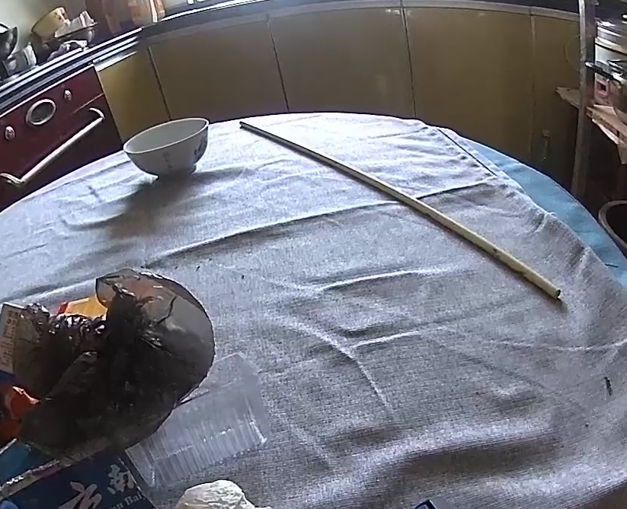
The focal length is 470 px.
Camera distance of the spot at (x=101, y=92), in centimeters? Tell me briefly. Depth: 117.2 centimetres.
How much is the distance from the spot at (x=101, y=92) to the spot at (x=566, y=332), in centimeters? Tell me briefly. About 126.0 centimetres apart.
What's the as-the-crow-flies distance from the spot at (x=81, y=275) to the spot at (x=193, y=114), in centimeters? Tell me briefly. Best guess: 128.8 centimetres.
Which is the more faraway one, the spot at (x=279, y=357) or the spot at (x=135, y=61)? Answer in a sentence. The spot at (x=135, y=61) is further away.
